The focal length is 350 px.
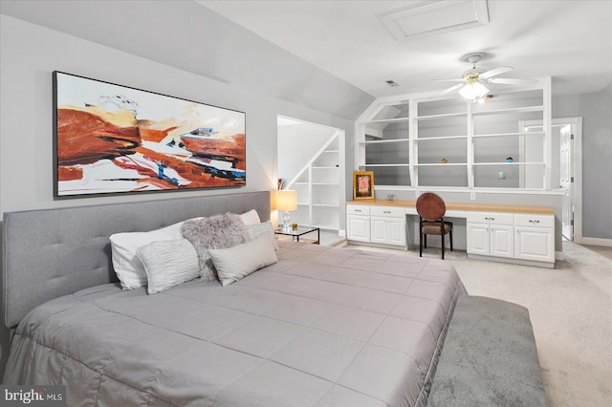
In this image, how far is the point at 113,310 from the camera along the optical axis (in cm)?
183

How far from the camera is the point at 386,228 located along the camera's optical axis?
217 inches

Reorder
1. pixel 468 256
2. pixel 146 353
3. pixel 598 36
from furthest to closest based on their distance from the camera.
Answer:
pixel 468 256 > pixel 598 36 > pixel 146 353

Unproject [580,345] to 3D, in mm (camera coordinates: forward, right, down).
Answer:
(2500, 1985, 1026)

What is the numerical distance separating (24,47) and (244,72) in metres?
1.79

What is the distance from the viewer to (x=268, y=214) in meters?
3.93

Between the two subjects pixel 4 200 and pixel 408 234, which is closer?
pixel 4 200

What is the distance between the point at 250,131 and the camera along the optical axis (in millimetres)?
3738

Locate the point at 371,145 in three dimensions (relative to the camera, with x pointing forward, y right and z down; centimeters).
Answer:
(695, 132, -116)

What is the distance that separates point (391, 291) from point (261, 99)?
2.69m

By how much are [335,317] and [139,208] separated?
5.54ft

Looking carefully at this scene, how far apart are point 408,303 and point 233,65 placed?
2618mm

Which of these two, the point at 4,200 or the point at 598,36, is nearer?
the point at 4,200

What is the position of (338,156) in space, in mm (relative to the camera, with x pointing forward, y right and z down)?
(6645, 615, -909)

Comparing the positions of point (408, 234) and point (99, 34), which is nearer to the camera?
point (99, 34)

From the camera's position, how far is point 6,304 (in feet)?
6.20

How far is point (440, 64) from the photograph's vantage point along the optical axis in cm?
409

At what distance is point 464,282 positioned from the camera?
154 inches

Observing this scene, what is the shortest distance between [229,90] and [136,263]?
198 centimetres

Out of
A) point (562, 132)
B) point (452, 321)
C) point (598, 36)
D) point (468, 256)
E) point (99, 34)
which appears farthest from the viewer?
point (562, 132)

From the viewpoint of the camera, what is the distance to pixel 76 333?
1606mm

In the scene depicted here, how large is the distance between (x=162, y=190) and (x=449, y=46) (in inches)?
122

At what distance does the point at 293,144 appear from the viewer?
692 centimetres
